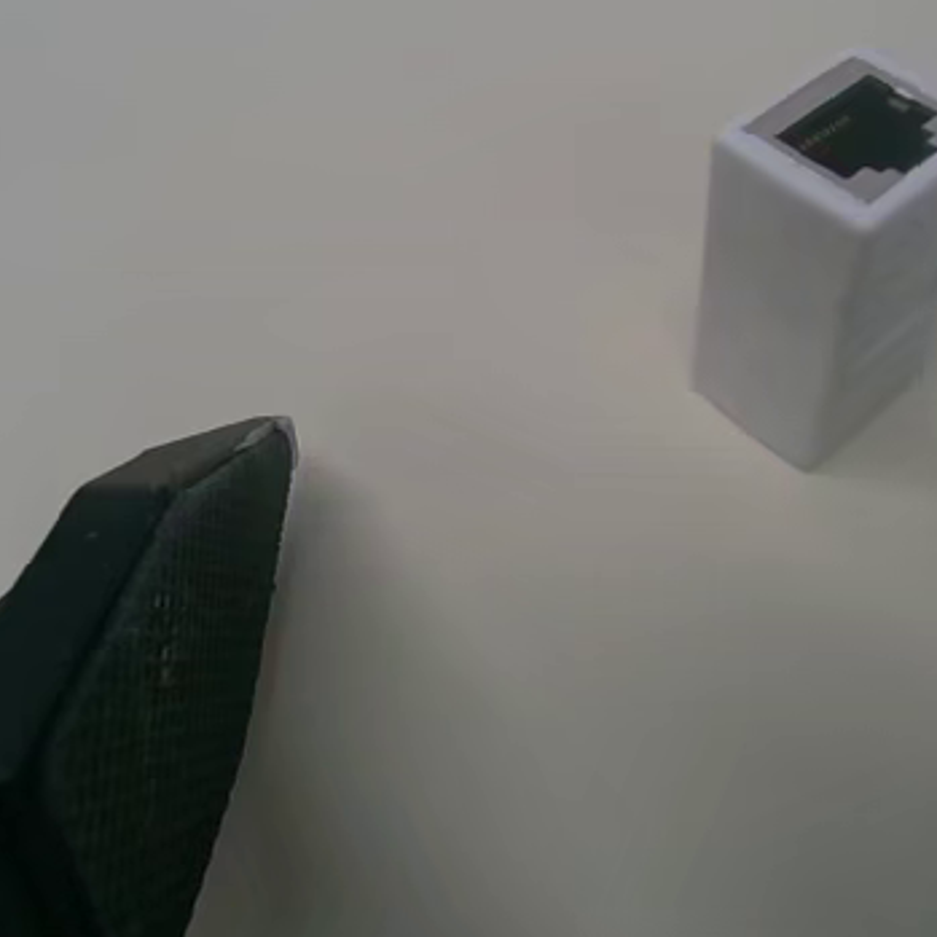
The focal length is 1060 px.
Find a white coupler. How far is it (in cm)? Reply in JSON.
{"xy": [847, 253], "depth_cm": 8.7}
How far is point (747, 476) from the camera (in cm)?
10.9
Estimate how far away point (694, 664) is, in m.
0.097
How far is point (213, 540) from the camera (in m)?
0.078
